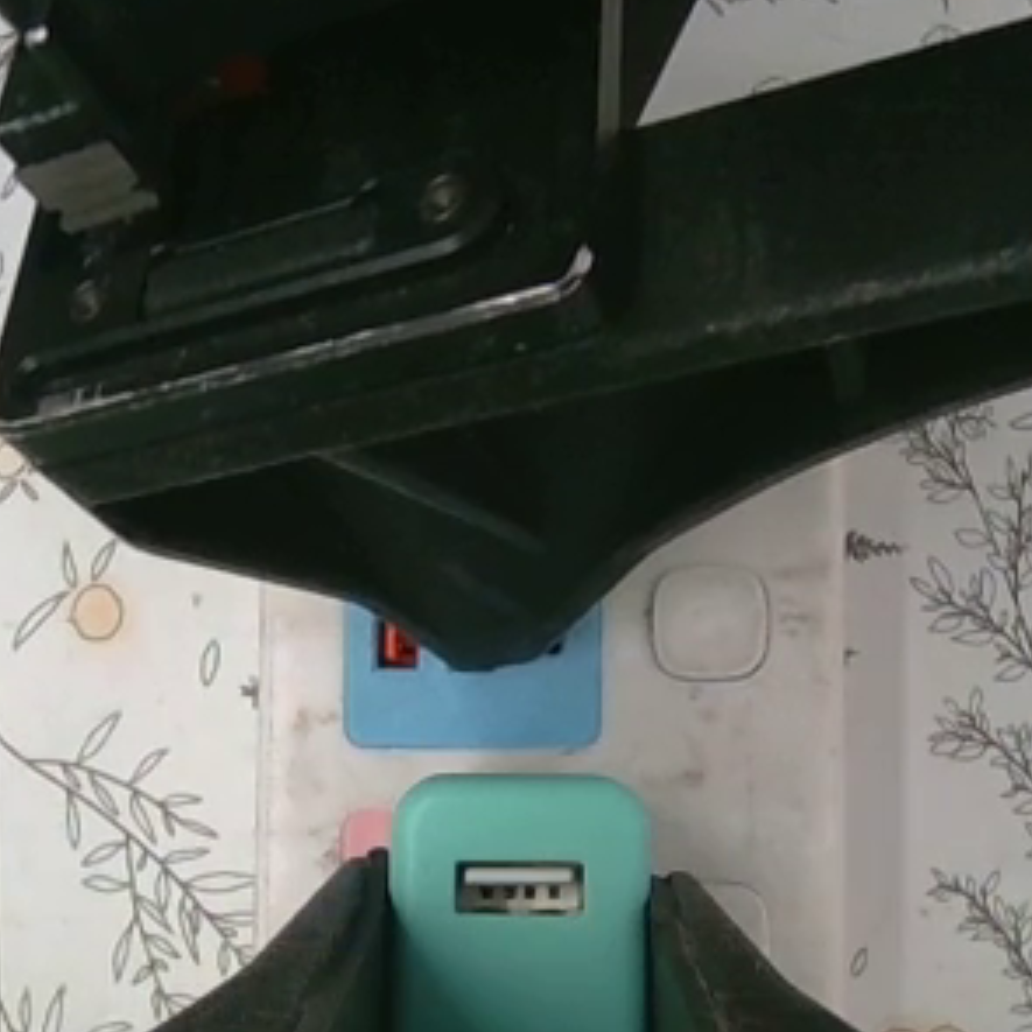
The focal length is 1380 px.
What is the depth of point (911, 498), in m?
0.214
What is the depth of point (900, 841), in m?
0.211
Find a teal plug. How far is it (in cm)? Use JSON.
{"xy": [522, 1026], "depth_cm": 13.2}
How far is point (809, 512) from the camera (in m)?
0.183
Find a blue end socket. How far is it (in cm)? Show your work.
Location: (474, 690)
Edge pixels: (341, 680), (603, 680)
Size in pixels = 603 - 341 = 262 px
Physical size: about 3.4 cm
Distance = focal length * physical size / size in pixels = 1380 * 3.4 / 262 = 17.9 cm
